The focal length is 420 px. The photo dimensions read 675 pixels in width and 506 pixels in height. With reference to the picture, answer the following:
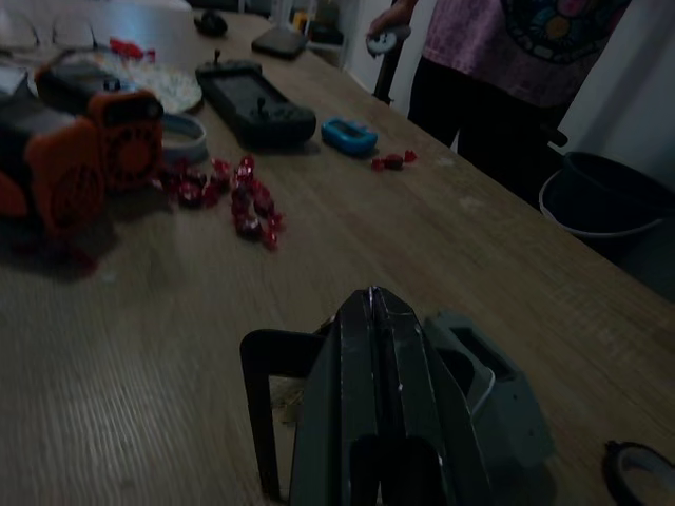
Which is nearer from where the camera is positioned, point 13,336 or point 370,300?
point 370,300

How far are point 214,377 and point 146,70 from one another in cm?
50.6

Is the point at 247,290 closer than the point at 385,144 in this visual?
Yes

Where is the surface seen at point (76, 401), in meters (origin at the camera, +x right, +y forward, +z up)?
(-0.143, 0.223, -0.081)

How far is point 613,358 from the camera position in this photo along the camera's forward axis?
342mm

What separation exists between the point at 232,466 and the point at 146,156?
0.275 m

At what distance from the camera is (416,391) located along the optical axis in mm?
71

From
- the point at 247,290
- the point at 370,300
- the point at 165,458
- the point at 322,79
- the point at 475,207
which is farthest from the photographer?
the point at 322,79

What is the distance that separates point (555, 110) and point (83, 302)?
3.093 feet

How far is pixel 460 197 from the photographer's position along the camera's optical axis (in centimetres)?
50.8

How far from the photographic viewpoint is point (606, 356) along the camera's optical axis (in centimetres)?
34.2

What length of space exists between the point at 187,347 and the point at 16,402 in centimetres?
9.0

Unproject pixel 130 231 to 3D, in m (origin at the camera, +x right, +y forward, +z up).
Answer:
(-0.169, 0.336, 0.017)

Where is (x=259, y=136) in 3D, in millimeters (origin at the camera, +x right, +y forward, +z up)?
(-91, 478, 133)

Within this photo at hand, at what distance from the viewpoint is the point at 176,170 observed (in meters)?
0.399

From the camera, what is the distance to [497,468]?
22.2 centimetres

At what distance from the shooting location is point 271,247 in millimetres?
361

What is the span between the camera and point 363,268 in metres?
0.365

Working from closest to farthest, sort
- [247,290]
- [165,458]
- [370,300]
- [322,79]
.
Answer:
[370,300]
[165,458]
[247,290]
[322,79]

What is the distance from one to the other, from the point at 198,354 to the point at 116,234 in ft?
0.445

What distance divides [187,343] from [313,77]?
1.987 ft

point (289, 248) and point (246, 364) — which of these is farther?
point (289, 248)

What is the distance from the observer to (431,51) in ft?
3.011
